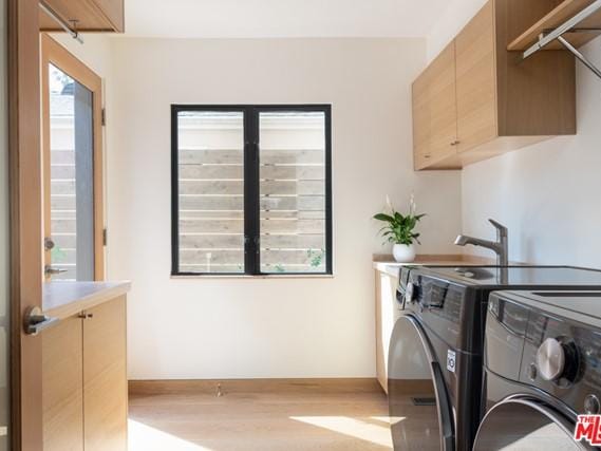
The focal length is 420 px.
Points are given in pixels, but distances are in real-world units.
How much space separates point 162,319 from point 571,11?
8.86ft

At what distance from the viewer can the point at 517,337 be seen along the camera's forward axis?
2.62 feet

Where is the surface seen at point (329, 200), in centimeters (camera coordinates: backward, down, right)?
(-298, -18, 20)

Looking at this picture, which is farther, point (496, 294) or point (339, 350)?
point (339, 350)

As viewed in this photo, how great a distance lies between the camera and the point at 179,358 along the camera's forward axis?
2.86m

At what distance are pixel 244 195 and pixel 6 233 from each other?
208cm

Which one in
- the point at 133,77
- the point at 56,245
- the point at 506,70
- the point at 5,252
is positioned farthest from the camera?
the point at 133,77

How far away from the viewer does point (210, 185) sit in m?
2.95

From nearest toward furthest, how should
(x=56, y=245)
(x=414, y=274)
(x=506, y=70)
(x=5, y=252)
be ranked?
(x=5, y=252)
(x=414, y=274)
(x=506, y=70)
(x=56, y=245)

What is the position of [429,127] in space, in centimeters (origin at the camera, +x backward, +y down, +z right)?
(-258, -59, 78)

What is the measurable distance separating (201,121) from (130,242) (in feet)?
3.18

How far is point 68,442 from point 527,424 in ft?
3.96

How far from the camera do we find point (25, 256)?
3.08 ft

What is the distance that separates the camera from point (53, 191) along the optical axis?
2108mm

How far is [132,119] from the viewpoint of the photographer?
113 inches

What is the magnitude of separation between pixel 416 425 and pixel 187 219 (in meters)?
2.12

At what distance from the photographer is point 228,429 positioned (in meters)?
2.33

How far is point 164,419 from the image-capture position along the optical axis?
2435 mm

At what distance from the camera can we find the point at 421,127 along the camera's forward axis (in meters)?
2.73

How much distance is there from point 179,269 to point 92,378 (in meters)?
1.54

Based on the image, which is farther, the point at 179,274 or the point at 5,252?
the point at 179,274

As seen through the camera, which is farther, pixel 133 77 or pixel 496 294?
pixel 133 77

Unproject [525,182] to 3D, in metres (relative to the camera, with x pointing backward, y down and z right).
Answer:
(-2.10, -0.21, 1.09)
